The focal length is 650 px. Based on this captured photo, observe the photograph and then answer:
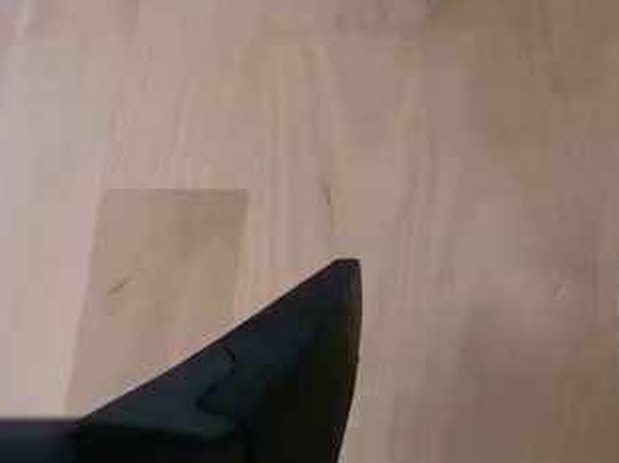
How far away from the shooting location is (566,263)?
0.144m

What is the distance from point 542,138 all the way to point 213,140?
9.2 centimetres

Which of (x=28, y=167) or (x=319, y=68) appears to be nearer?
(x=319, y=68)

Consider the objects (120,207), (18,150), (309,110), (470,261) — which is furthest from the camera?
(18,150)

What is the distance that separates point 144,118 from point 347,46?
0.066 metres

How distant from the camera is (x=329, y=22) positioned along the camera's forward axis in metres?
0.181

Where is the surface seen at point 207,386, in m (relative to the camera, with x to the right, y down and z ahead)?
(-0.010, 0.016, 0.070)

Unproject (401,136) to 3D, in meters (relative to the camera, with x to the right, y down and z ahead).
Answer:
(0.024, -0.025, 0.166)

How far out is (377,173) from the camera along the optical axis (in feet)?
0.550

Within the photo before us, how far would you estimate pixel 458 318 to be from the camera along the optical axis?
0.501ft

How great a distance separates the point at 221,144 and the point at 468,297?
83mm

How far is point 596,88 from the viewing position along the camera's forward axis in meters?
0.147

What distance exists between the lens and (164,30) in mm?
204

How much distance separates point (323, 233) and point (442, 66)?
0.054 metres

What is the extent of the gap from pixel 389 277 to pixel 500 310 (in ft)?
0.095

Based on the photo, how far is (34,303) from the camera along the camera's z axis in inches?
8.09

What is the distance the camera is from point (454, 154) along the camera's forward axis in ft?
0.523

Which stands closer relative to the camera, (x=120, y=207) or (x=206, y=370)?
(x=206, y=370)

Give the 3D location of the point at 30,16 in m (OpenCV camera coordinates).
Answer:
(-0.091, -0.072, 0.228)

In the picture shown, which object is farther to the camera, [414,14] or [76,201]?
[76,201]

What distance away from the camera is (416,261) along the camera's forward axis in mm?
159

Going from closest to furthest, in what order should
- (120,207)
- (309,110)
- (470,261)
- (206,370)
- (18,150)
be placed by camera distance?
(206,370)
(470,261)
(309,110)
(120,207)
(18,150)

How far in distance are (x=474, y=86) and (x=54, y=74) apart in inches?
5.35
